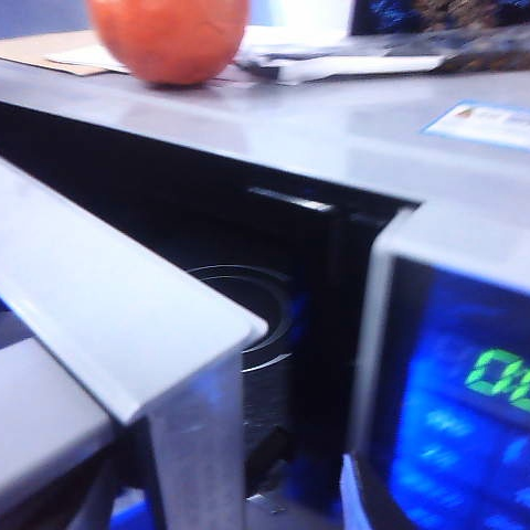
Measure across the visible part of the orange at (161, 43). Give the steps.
Physical size ≈ 6.8 cm
Opposite edges: (101, 43), (241, 43)
Size in pixels = 241 - 101 = 140 px
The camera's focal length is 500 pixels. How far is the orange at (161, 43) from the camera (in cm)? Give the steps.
Depth = focal length × physical size / size in pixels = 500 × 6.8 / 140 = 24.3 cm
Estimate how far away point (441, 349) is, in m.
0.138
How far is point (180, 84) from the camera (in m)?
0.282
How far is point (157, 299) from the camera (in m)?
0.108
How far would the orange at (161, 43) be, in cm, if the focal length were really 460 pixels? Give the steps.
Depth = focal length × physical size / size in pixels = 460 × 6.8 / 140 = 22.3 cm
